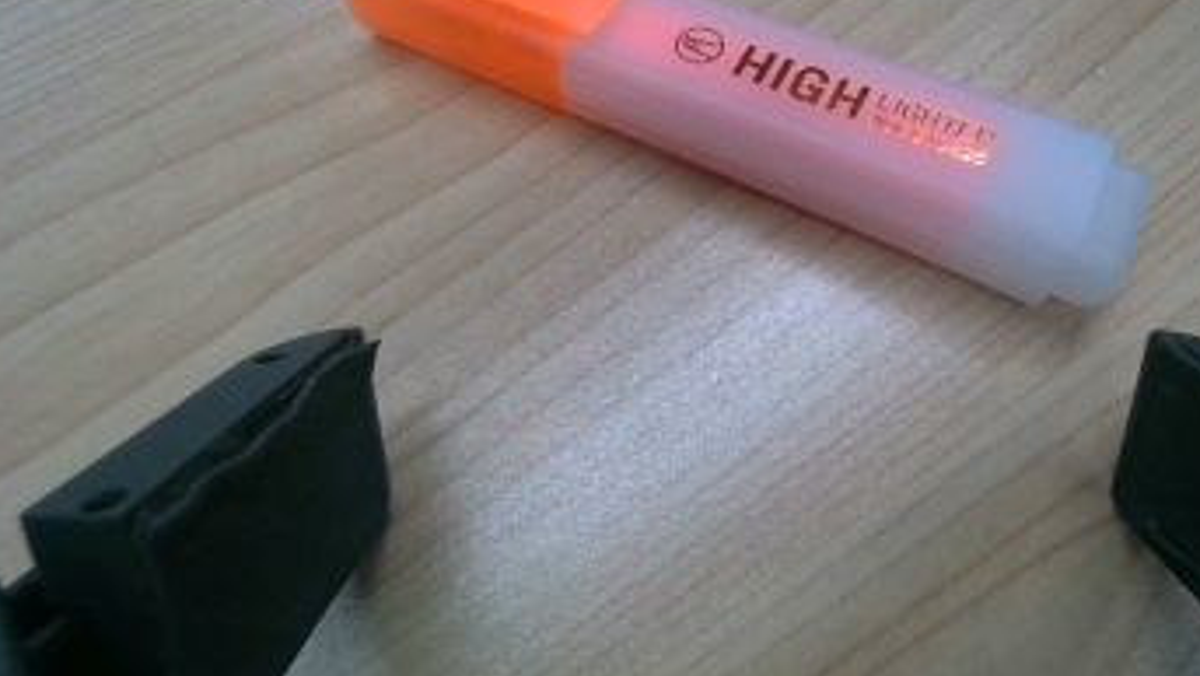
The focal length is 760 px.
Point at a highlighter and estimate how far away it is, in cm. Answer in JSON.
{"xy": [967, 180], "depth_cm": 9.7}
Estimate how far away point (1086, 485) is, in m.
0.097
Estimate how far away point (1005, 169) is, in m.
0.097
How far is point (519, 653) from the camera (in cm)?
8.8
